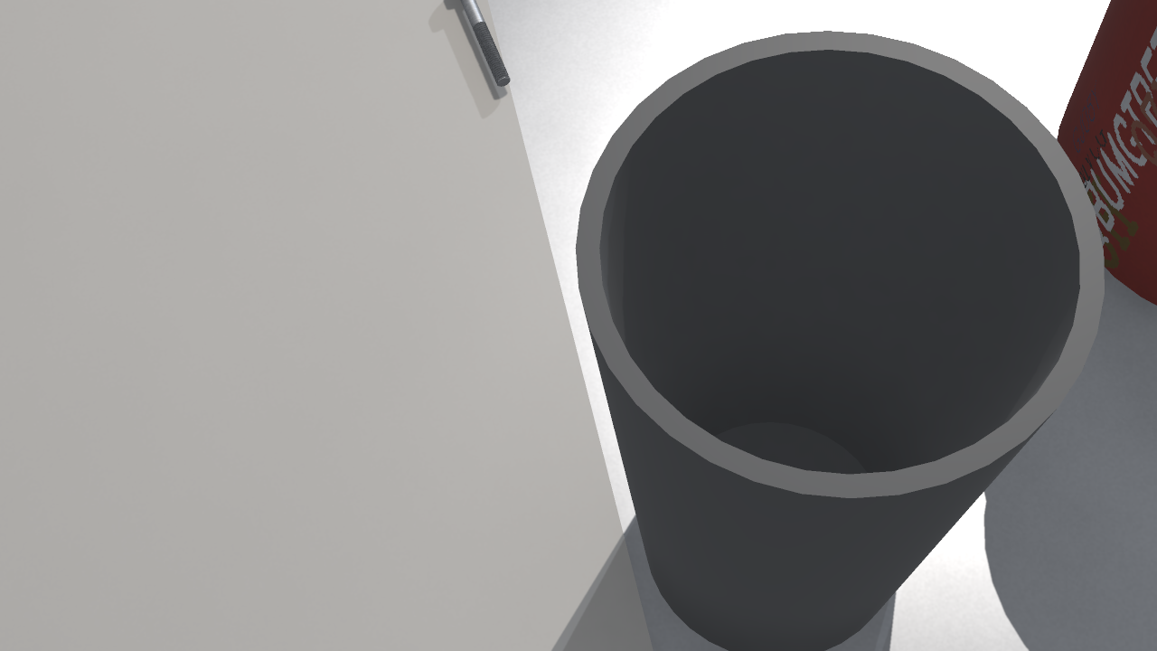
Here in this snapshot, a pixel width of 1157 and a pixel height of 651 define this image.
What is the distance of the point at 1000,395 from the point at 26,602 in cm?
17.5

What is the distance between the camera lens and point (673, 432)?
0.215 metres

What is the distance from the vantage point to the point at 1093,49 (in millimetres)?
324

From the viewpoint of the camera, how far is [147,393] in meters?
0.337

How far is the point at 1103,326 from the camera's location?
339 mm

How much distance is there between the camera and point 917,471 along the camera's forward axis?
21.2 cm

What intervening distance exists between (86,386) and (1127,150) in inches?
7.62

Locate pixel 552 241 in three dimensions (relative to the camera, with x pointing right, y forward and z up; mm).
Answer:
(-5, 349, 16)

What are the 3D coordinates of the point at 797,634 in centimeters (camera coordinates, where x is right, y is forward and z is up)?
(3.5, 29.1, -5.0)

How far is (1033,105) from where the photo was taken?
1.183 feet

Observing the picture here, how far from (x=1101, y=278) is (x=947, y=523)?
0.041 m

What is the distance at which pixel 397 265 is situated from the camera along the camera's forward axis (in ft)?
1.140

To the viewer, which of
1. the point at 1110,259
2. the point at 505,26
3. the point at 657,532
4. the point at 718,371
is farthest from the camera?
the point at 505,26

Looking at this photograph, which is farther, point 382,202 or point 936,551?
point 382,202

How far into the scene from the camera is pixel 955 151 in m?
0.245

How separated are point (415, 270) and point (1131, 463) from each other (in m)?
0.138

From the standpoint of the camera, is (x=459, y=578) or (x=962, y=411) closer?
(x=962, y=411)
